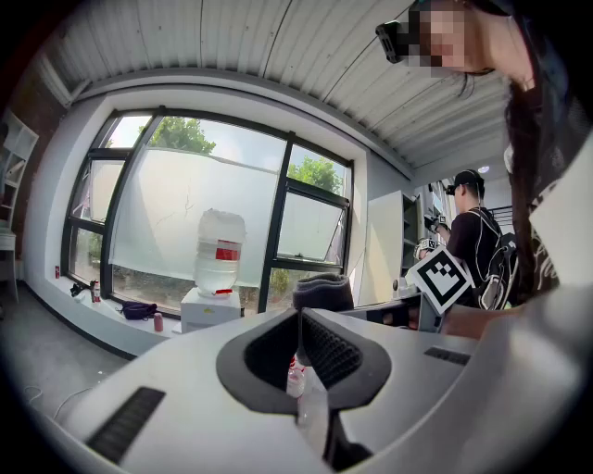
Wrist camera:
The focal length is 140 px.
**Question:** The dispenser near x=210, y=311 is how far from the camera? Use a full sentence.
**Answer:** The dispenser near x=210, y=311 appears at a camera distance of 58.7 cm.

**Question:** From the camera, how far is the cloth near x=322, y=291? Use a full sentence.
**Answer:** The distance between the lens and the cloth near x=322, y=291 is 17.8 cm.

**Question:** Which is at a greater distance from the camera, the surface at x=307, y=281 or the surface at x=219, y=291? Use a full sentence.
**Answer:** From the camera's viewpoint, the farther of the surface at x=307, y=281 and the surface at x=219, y=291 is the surface at x=219, y=291.

